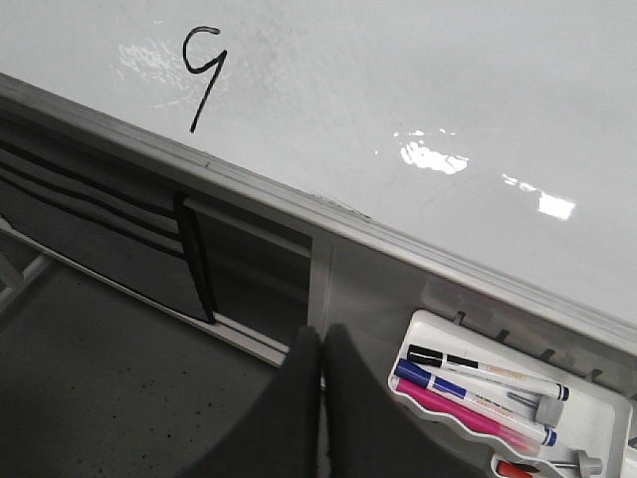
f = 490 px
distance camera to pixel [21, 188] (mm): 634
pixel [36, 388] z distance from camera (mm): 1102
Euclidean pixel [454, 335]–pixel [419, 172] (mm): 197
